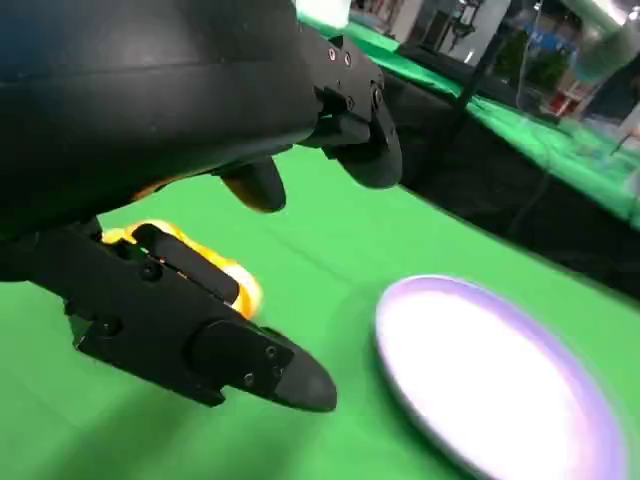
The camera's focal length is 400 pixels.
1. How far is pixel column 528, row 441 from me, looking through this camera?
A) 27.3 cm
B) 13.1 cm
A
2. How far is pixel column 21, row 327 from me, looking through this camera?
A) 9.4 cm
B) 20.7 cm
B
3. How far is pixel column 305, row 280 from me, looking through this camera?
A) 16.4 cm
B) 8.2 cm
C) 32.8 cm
C
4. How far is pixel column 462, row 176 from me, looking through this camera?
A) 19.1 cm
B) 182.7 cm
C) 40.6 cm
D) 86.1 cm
D
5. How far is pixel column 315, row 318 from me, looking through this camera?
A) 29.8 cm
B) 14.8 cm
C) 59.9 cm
A
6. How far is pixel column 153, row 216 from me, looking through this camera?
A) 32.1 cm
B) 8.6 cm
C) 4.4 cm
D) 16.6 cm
A
